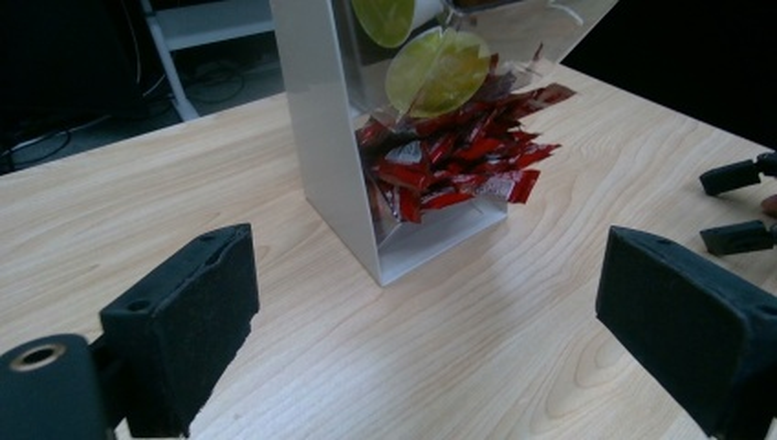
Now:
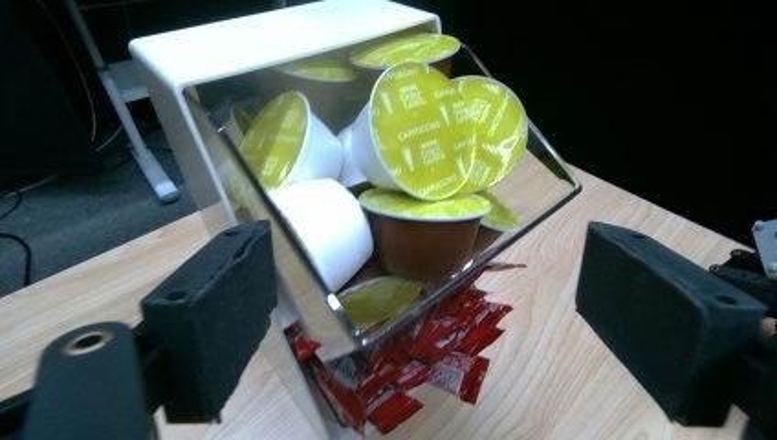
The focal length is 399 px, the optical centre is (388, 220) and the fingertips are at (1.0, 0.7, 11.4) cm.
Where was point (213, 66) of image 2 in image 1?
out of view
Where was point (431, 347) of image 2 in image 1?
[485, 159]
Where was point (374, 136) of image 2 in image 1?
out of view
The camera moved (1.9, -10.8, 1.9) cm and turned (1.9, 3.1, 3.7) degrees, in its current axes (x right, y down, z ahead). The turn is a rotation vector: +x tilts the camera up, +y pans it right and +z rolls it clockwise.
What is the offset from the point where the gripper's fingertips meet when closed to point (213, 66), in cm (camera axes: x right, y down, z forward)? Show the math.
In image 1: out of view, so can't triangulate
Depth: about 15.5 cm
Right of the camera = (x - centre x) * depth / focal length = (213 - 388) * 15.5 / 399 = -6.8 cm
Down from the camera = (y - centre y) * depth / focal length = (66 - 220) * 15.5 / 399 = -6.0 cm
Offset = (right, down, depth) - fingertips = (-6.8, -6.0, 15.5) - (1.0, 0.7, 11.4) = (-7.8, -6.7, 4.1) cm
Would closing now pinch that exact spot? no
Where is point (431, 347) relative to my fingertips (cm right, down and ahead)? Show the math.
In image 1: (485, 159)
Lens distortion: small
Corrected for the turn = (485, 159) rotated by (-1.9, -3.1, -3.7) degrees = (458, 168)
Parallax in y = 168 - 347 = -179 px
Pixels from centre = 168 - 220 = -52 px
Depth = (focal length * move down - pixels from centre * move ahead) / parallax = (399 * (-10.8) - (-52) * 1.9) / (-179) = (-4309.2 - (-98.8)) / (-179) = -4210.4 / (-179) = 23.5 cm
Right of the camera = (x - centre x) * depth / focal length = (431 - 388) * 23.5 / 399 = 2.5 cm
Down from the camera = (y - centre y) * depth / focal length = (347 - 220) * 23.5 / 399 = 7.5 cm
Offset = (right, down, depth) - fingertips = (2.5, 7.5, 23.5) - (1.0, 0.7, 11.4) = (1.5, 6.8, 12.1) cm
Would closing now pinch that exact spot? no
